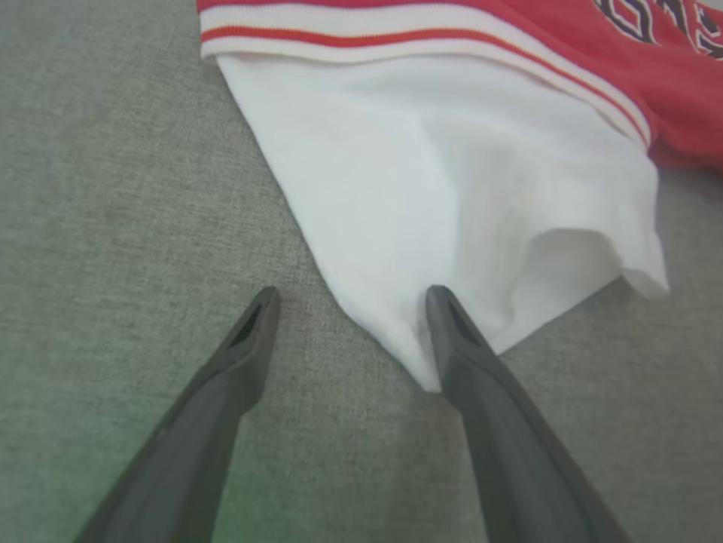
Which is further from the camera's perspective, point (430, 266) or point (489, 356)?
point (430, 266)

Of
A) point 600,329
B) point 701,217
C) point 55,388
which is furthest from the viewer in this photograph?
point 701,217

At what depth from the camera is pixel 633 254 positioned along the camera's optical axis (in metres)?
0.094

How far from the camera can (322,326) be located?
9.7cm

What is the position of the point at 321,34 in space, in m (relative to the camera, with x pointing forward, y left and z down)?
(0.124, 0.014, -0.080)

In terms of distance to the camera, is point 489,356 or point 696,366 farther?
point 696,366

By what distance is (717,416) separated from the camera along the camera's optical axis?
4.31 inches

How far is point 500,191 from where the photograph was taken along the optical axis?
0.103 metres

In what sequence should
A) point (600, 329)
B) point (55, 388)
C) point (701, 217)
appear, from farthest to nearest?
point (701, 217) > point (600, 329) > point (55, 388)

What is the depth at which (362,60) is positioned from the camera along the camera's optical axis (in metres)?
0.126

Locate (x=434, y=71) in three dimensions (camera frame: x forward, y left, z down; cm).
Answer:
(12.0, -2.4, -6.5)

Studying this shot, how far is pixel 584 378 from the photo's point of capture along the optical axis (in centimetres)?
10.5

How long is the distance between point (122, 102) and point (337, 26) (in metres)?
0.075

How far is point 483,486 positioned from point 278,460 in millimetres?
46

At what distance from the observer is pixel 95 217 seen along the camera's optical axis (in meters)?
0.097

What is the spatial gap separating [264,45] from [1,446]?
0.132 meters

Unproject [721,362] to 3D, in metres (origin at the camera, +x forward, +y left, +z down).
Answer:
(0.116, -0.119, 0.030)

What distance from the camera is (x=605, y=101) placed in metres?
0.117

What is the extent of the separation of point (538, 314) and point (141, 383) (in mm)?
109

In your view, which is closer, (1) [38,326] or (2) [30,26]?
(1) [38,326]

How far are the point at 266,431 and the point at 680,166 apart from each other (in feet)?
0.603

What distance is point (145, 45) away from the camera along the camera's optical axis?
12.6 centimetres

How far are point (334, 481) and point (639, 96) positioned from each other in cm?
15.6
